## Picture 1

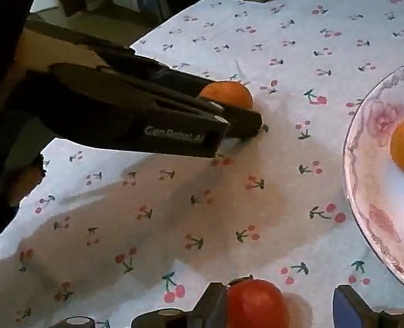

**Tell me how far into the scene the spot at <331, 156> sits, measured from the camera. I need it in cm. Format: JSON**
{"estimate_cm": 23.0}

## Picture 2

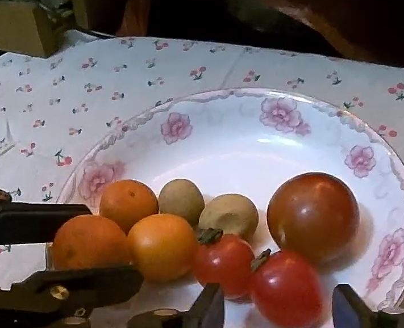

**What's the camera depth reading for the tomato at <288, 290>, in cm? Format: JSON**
{"estimate_cm": 15.9}

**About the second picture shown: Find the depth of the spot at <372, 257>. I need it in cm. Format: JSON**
{"estimate_cm": 17.8}

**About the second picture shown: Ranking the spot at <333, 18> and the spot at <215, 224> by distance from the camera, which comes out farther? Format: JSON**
{"estimate": "spot at <333, 18>"}

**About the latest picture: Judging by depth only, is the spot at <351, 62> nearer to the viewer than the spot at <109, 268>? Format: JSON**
{"estimate": false}

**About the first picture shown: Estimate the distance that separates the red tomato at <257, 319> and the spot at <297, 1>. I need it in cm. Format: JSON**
{"estimate_cm": 31.2}

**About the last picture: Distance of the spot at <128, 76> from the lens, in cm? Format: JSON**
{"estimate_cm": 35.3}

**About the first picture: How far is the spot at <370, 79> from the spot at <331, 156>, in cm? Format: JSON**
{"estimate_cm": 7.5}

